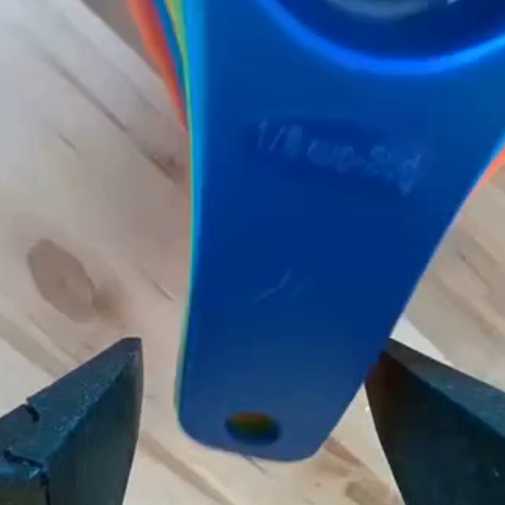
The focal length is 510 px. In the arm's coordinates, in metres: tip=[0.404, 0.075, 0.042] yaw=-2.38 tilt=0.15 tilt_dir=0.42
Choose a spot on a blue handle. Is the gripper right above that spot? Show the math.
Blue handle: at (304, 255)
Going straight down, the gripper lands at: (260, 357)
Offset right in the picture ≈ 0.006 m
Offset up in the picture ≈ 0.028 m
Picture right, in the arm's axes = (cos(yaw), sin(yaw)) = (cos(-2.38), sin(-2.38)) = (-0.724, -0.690)
Picture up, in the arm's axes = (-sin(yaw), cos(yaw)) = (0.690, -0.724)
Move = offset right × picture right + offset up × picture up = 0.006 × (-0.724, -0.690) + 0.028 × (0.690, -0.724) = (0.015, -0.024) m
New position = tip + move = (0.404, 0.075) + (0.015, -0.024) = (0.419, 0.051) m
Distance to move = √(0.015² + (-0.024)²) = 0.028 m
Lined up (within 0.02 m)? 0.028 ≥ 0.02, so no
